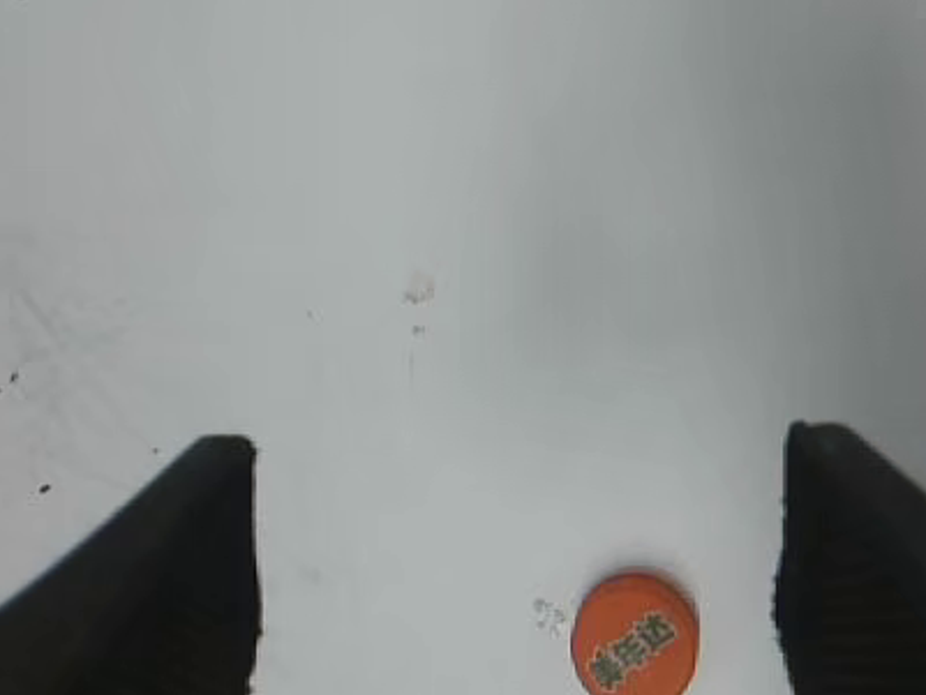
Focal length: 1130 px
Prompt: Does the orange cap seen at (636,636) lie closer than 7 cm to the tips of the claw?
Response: No

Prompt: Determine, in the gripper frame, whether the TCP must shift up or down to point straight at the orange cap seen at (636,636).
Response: Down

